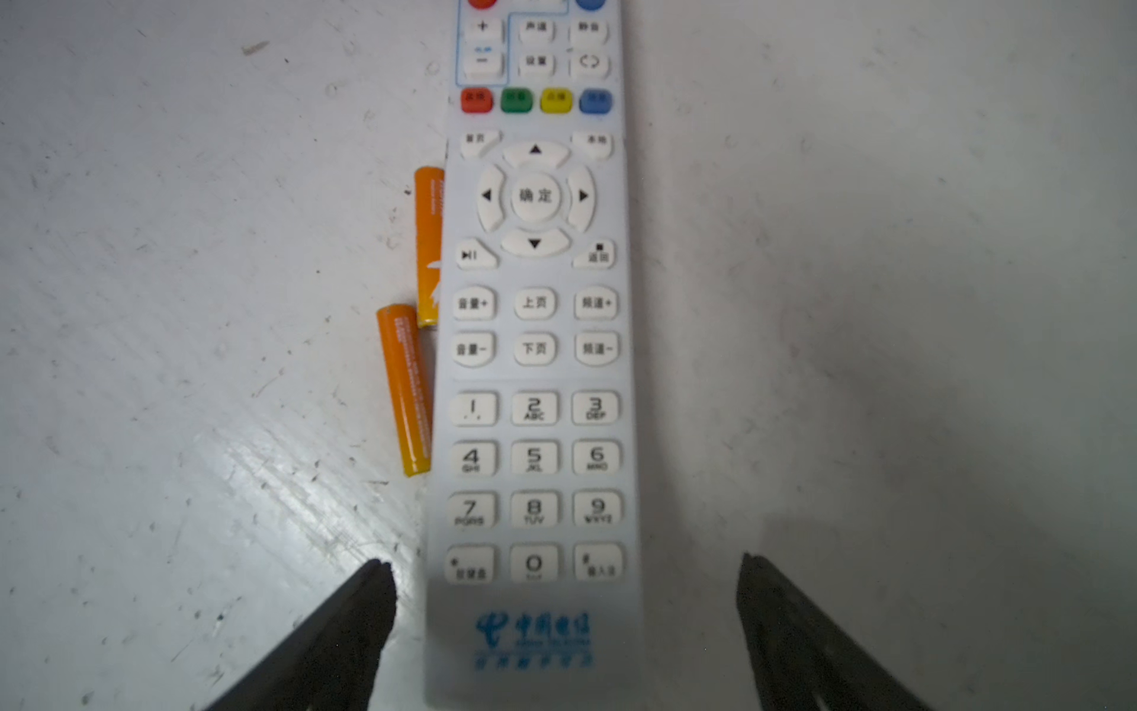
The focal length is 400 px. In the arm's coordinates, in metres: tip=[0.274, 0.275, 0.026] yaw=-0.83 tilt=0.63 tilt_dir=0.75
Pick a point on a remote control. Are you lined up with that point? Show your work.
Remote control: at (535, 596)
Going straight down, the gripper lands at: (562, 577)
Gap right in the picture ≈ -0.006 m
Gap up in the picture ≈ -0.002 m
Picture right, in the arm's axes = (cos(yaw), sin(yaw)) = (cos(-0.83), sin(-0.83)) = (0.675, -0.738)
Picture up, in the arm's axes = (-sin(yaw), cos(yaw)) = (0.738, 0.675)
Move = gap right · picture right + gap up · picture up = -0.006 · (0.675, -0.738) + (-0.002) · (0.738, 0.675) = (-0.006, 0.003) m
Target = tip + move = (0.274, 0.275) + (-0.006, 0.003) = (0.268, 0.278) m
Distance to move = √((-0.006)² + 0.003²) = 0.007 m
Lined up (within 0.02 m)? 0.007 < 0.02, so yes
